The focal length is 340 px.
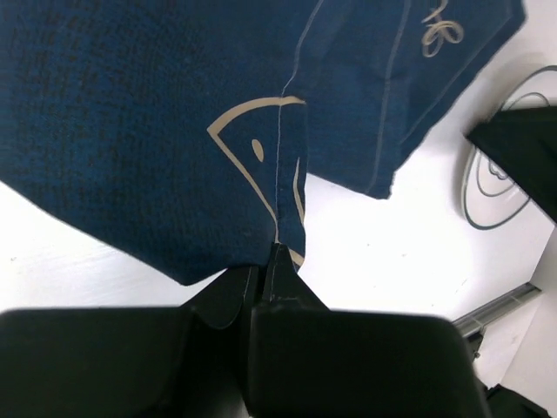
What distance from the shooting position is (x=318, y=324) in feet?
0.108

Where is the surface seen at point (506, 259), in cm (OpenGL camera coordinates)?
(34.7, -7.1, -51.4)

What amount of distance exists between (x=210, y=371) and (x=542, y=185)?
217 millimetres

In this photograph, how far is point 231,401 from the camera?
7.3 centimetres

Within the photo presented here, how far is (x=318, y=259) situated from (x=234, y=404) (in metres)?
0.232

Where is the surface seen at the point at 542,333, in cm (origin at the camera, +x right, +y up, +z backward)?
(52.5, -24.0, -67.2)

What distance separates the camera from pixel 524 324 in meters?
0.668

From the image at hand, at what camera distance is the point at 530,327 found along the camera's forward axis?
0.691 meters

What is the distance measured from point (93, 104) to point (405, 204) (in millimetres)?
284

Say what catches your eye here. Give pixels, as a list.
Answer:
- cloth (131, 131)

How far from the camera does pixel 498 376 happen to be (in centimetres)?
74.3

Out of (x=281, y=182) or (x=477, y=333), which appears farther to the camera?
(x=477, y=333)

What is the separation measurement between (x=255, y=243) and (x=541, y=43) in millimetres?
376

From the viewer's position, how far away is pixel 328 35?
0.213 metres

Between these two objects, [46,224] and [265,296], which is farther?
[46,224]

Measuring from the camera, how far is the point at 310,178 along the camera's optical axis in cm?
25.9

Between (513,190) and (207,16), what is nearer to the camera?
(207,16)

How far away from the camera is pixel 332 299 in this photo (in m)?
0.338
